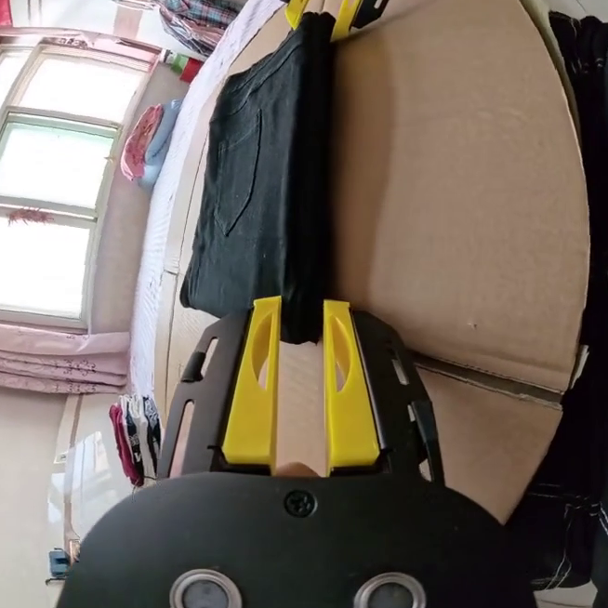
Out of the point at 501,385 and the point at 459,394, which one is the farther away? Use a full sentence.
Comparing the point at 501,385 with the point at 459,394, the object at greater depth is the point at 459,394.
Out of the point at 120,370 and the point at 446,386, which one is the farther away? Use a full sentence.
Comparing the point at 120,370 with the point at 446,386, the object at greater depth is the point at 120,370.
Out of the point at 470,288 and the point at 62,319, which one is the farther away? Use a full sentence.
Comparing the point at 470,288 with the point at 62,319, the object at greater depth is the point at 62,319.
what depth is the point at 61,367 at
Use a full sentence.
Seen from the camera, the point at 61,367 lies at a depth of 174.0 centimeters.
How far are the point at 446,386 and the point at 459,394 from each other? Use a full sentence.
The segment joining the point at 446,386 and the point at 459,394 has a length of 1.0 centimeters.
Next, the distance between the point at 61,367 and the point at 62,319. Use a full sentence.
The distance from the point at 61,367 to the point at 62,319 is 55.1 centimeters.
